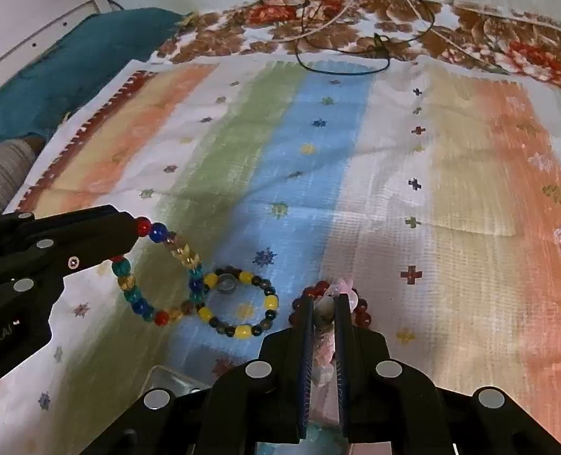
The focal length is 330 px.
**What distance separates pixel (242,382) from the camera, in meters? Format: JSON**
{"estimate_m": 0.074}

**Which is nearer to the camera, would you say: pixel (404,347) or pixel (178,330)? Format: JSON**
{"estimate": "pixel (404,347)"}

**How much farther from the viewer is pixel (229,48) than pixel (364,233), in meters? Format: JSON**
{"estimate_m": 0.380}

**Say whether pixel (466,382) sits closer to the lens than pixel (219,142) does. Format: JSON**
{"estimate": true}

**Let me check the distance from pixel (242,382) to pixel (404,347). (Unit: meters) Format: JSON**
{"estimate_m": 0.201}

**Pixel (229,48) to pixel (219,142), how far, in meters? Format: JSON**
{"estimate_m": 0.384}

